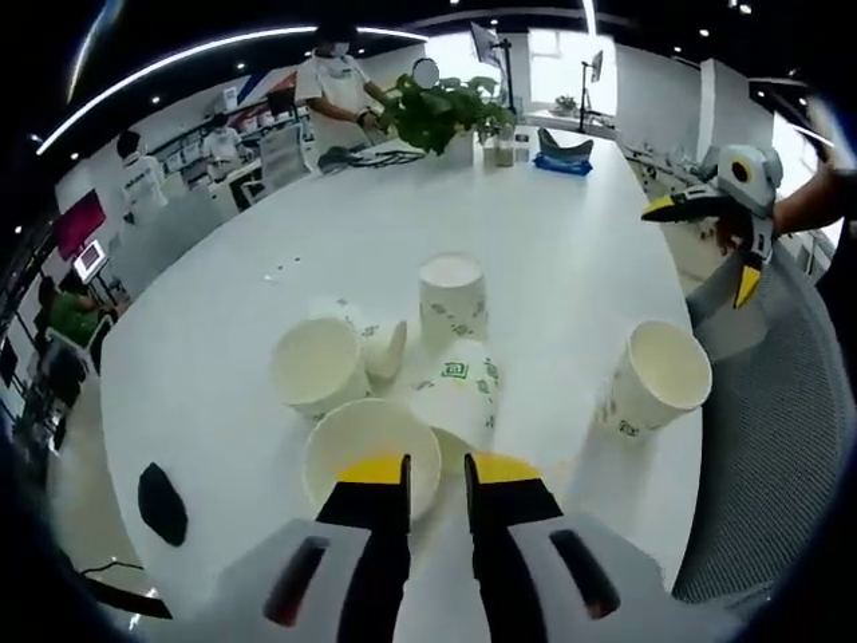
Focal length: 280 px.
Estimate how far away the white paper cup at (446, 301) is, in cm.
22.9
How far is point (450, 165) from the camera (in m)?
0.77
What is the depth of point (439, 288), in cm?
21.6
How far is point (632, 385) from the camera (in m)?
0.14
